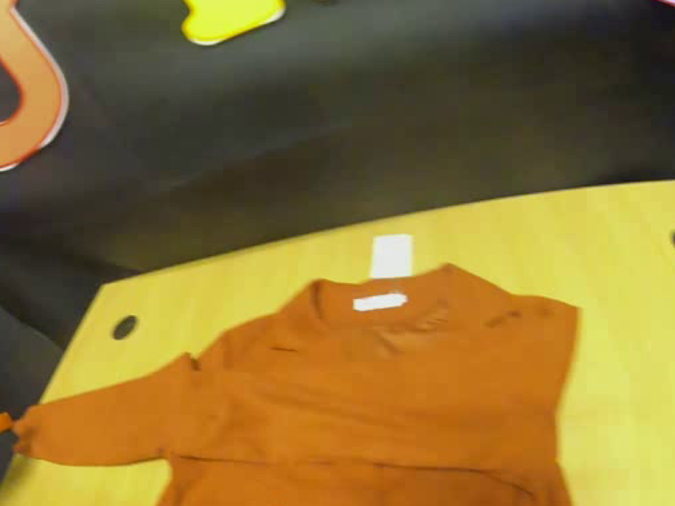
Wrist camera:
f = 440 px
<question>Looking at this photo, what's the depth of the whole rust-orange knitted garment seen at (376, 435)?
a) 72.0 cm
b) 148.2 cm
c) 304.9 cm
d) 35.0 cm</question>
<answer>d)</answer>
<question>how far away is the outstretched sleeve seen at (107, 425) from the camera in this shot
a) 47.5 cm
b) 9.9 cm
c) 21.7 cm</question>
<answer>a)</answer>
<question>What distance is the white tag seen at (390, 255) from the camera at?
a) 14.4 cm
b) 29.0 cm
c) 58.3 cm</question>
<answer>c)</answer>
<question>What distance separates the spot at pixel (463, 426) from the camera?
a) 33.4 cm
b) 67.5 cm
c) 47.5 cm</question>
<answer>a)</answer>
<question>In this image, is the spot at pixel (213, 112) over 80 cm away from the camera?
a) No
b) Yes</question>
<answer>a)</answer>
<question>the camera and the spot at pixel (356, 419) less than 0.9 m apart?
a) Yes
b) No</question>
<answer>a)</answer>
